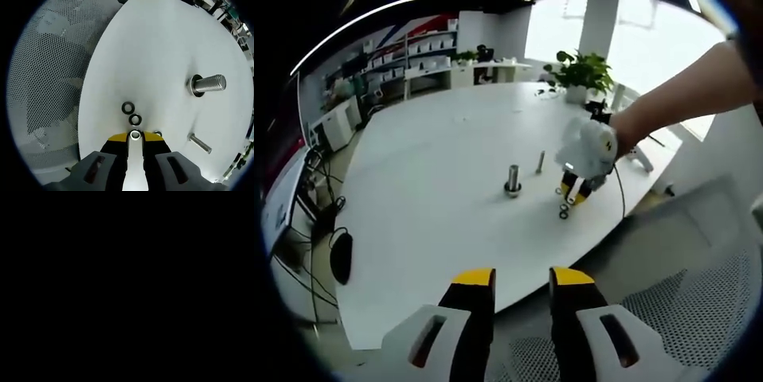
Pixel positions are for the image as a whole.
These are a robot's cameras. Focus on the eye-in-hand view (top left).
Is the table located at (x=159, y=59) less than 6cm away from where the picture was taken? Yes or no?
=> no
what depth is the spot at pixel (x=176, y=105) at
Round it.
=> That's 12cm.
What's the distance to the washer located at (x=135, y=135) from the camera position? Round it.
=> It's roughly 12cm from the lens.
Depth reading at the spot at pixel (x=141, y=37)? Round it.
=> 12cm, roughly.
I need the actual distance from the table located at (x=159, y=59) to the washer located at (x=135, y=135), not the on-screen one. Round it.
=> Straight line: 12cm.
Camera distance of the spot at pixel (x=169, y=104)? Round it.
=> About 12cm.
From the spot at pixel (x=107, y=109), how far is the spot at pixel (x=176, y=105)? Round it.
=> Just about 11cm.
I need to know: is the spot at pixel (x=107, y=109) over 20cm from the camera? Yes or no?
=> no
